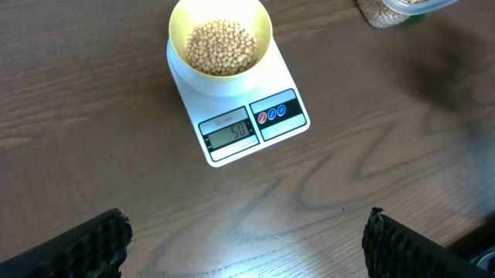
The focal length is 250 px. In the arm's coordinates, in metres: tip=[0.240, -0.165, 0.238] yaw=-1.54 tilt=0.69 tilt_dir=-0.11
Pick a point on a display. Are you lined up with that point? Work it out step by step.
Display: at (234, 132)
Going straight down, the gripper lands at: (226, 205)
Error right in the image ≈ 0.007 m
Error up in the image ≈ 0.094 m
Image right, in the arm's axes = (cos(yaw), sin(yaw)) = (cos(-1.54), sin(-1.54)) = (0.031, -1.000)
Image up, in the arm's axes = (-sin(yaw), cos(yaw)) = (1.000, 0.031)
Move = error right × image right + error up × image up = 0.007 × (0.031, -1.000) + 0.094 × (1.000, 0.031) = (0.094, -0.004) m
Goal = tip + move = (0.240, -0.165) + (0.094, -0.004) = (0.334, -0.169) m
Length of the move = √(0.094² + (-0.004)²) = 0.094 m
Lined up (within 0.02 m)? 0.094 ≥ 0.02, so no
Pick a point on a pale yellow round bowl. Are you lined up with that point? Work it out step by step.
Pale yellow round bowl: at (188, 15)
Going straight down, the gripper lands at: (226, 205)
Error right in the image ≈ -0.055 m
Error up in the image ≈ 0.227 m
Image right, in the arm's axes = (cos(yaw), sin(yaw)) = (cos(-1.54), sin(-1.54)) = (0.031, -1.000)
Image up, in the arm's axes = (-sin(yaw), cos(yaw)) = (1.000, 0.031)
Move = error right × image right + error up × image up = -0.055 × (0.031, -1.000) + 0.227 × (1.000, 0.031) = (0.225, 0.062) m
Goal = tip + move = (0.240, -0.165) + (0.225, 0.062) = (0.465, -0.103) m
Length of the move = √(0.225² + 0.062²) = 0.233 m
Lined up (within 0.02 m)? 0.233 ≥ 0.02, so no
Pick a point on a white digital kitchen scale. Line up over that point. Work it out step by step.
White digital kitchen scale: at (246, 111)
Going straight down, the gripper lands at: (226, 205)
Error right in the image ≈ 0.022 m
Error up in the image ≈ 0.121 m
Image right, in the arm's axes = (cos(yaw), sin(yaw)) = (cos(-1.54), sin(-1.54)) = (0.031, -1.000)
Image up, in the arm's axes = (-sin(yaw), cos(yaw)) = (1.000, 0.031)
Move = error right × image right + error up × image up = 0.022 × (0.031, -1.000) + 0.121 × (1.000, 0.031) = (0.122, -0.018) m
Goal = tip + move = (0.240, -0.165) + (0.122, -0.018) = (0.362, -0.183) m
Length of the move = √(0.122² + (-0.018)²) = 0.123 m
Lined up before the move (within 0.02 m)? 0.123 ≥ 0.02, so no
